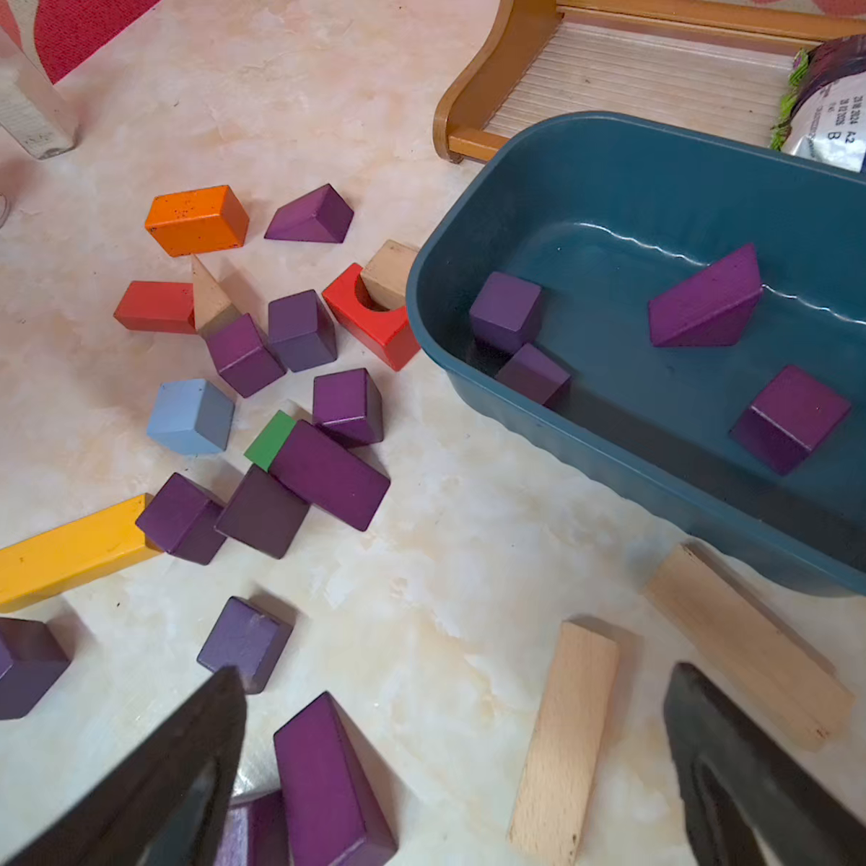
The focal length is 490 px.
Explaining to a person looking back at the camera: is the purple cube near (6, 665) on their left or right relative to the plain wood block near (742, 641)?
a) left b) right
b

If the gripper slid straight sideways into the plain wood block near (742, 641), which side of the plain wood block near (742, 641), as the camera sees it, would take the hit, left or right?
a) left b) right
a

